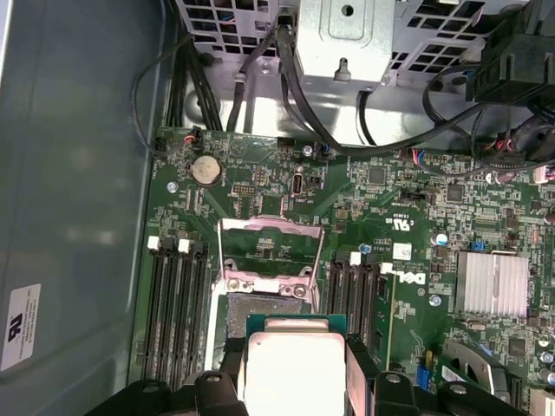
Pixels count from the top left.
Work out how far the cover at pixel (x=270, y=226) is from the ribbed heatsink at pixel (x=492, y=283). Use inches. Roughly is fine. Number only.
6
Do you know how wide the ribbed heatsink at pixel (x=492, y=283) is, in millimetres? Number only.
47
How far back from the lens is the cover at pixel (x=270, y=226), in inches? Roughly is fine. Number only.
9
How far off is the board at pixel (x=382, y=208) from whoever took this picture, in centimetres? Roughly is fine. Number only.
25
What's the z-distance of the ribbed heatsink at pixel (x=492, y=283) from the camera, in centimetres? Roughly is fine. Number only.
23
